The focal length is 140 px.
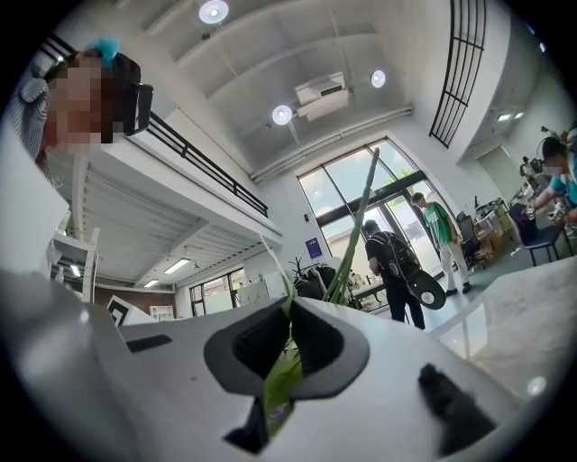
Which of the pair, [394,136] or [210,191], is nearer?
[210,191]

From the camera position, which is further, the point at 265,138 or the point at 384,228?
the point at 265,138

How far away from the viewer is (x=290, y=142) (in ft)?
15.90

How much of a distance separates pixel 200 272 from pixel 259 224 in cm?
369.7

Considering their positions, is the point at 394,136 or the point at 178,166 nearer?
the point at 178,166

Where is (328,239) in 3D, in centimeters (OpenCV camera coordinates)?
(106.5, 26.3, 372.2)

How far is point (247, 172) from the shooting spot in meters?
4.56

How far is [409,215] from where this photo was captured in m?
3.03

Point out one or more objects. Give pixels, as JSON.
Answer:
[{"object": "green stem", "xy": [280, 380]}, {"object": "long stalk", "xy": [360, 225]}]

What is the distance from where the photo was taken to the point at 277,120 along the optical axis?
3208 mm

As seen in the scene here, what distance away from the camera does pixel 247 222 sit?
8.674 ft

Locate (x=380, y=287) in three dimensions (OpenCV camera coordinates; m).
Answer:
(1.464, 0.937, 1.902)

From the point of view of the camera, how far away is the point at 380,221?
3.34m

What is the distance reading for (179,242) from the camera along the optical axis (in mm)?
2340

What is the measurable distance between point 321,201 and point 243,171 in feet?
9.35

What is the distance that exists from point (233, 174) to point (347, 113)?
15.732 feet

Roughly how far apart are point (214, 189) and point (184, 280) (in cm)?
544.2

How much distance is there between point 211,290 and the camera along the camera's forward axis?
4681 millimetres
